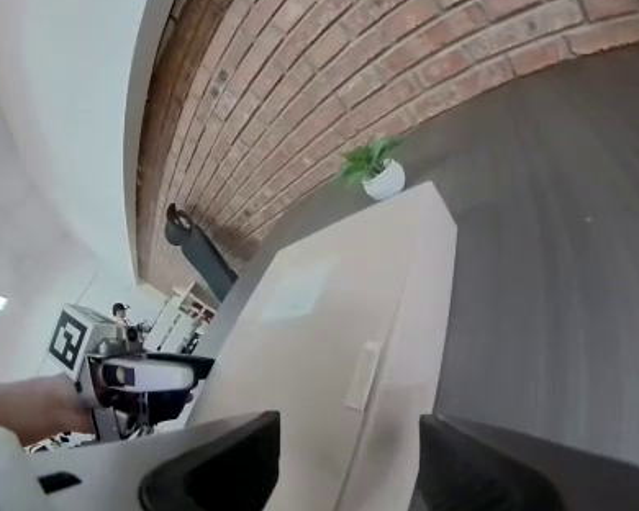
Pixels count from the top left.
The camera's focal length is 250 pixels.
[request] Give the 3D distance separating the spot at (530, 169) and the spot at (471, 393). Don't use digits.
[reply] nine inches
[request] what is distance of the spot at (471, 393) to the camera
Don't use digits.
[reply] four inches
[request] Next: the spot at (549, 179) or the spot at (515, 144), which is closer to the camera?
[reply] the spot at (549, 179)
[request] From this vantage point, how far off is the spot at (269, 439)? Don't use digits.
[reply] three inches
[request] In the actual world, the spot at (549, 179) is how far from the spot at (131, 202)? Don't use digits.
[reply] seventy-three inches
